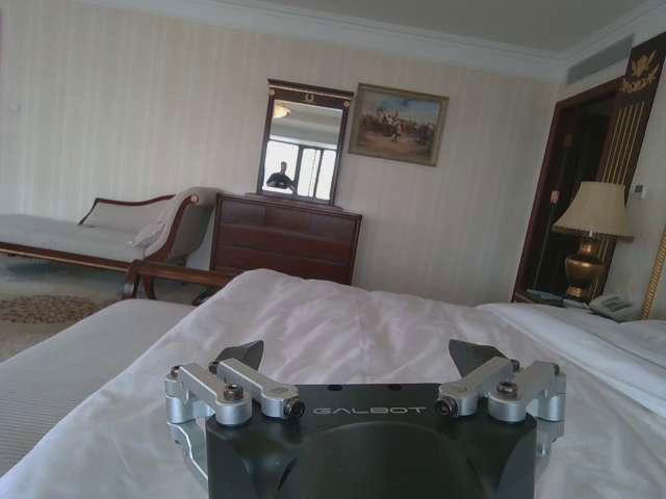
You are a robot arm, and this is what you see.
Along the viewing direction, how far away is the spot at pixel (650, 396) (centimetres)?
100.4 cm
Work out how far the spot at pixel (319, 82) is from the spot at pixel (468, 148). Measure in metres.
1.417 m
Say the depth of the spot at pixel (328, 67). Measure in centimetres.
348.9 cm
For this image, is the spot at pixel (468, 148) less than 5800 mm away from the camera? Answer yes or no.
Yes
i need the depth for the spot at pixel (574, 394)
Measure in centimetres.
99.2 cm
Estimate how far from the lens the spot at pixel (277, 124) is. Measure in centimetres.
351.8 cm
